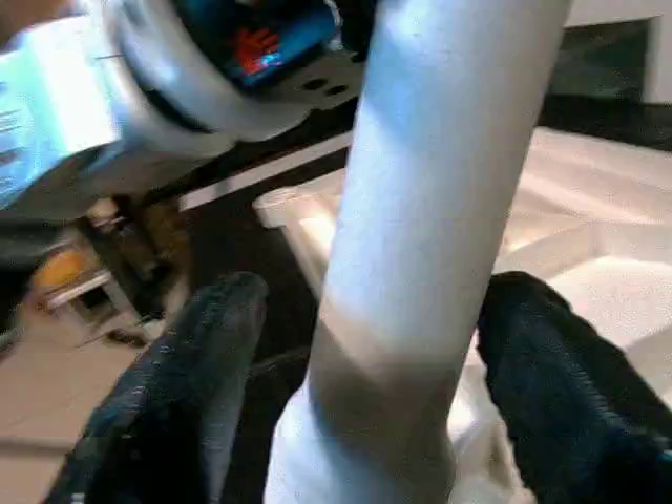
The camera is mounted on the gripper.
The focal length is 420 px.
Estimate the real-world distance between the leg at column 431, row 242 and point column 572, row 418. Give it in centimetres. 3.9 centimetres.
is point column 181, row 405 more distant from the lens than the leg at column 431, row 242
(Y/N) N.
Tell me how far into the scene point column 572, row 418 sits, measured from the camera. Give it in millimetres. 69 millimetres.
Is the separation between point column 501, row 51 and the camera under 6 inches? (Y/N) Y.
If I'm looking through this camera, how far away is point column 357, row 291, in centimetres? 8.7 centimetres.
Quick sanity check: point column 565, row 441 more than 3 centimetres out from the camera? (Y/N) Y.
